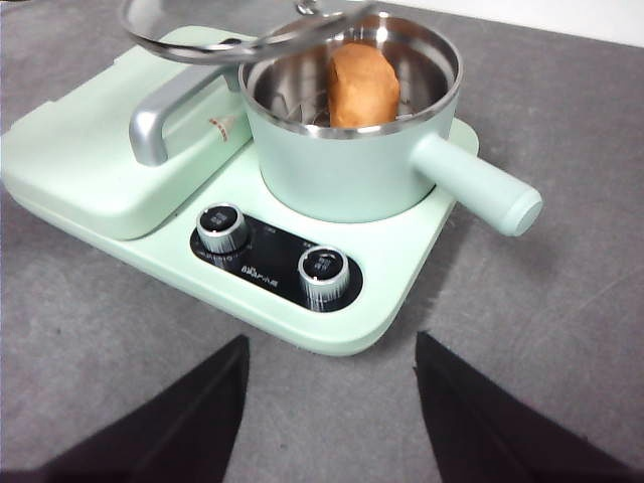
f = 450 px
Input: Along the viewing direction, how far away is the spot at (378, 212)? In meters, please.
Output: Approximately 0.332 meters.
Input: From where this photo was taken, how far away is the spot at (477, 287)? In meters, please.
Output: It's roughly 0.363 meters from the lens.
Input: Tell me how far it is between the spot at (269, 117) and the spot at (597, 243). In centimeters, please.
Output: roughly 29.3 centimeters
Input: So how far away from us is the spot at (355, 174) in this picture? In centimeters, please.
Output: The camera is 30.0 centimeters from the spot at (355, 174).
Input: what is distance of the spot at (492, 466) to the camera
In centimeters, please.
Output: Around 7.6 centimeters.
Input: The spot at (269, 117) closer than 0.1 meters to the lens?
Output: no
